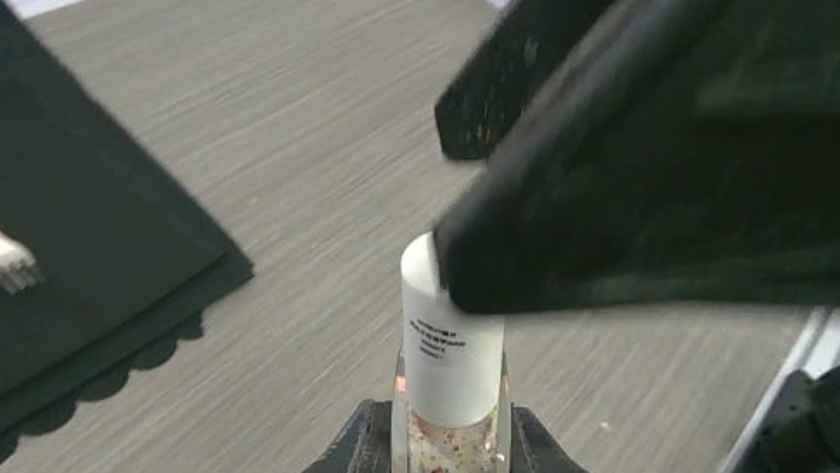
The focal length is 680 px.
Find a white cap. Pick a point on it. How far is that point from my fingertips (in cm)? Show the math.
Where the fingertips would meet: at (448, 418), depth ≈ 14.9 cm
White cap: at (452, 349), depth ≈ 10.0 cm
Forward = object depth − fingertip depth = 10.0 − 14.9 = -4.9 cm
Right of the fingertips ≈ 0.2 cm
Down from the fingertips ≈ -1.6 cm
Total distance = √(forward² + right² + down²) = √((-4.9)² + 0.2² + (-1.6)²) = 5.2 cm
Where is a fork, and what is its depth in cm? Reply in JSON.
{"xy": [9, 262], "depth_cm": 46.4}
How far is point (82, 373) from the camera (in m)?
0.45
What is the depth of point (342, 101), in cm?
65.1
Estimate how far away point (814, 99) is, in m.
0.06
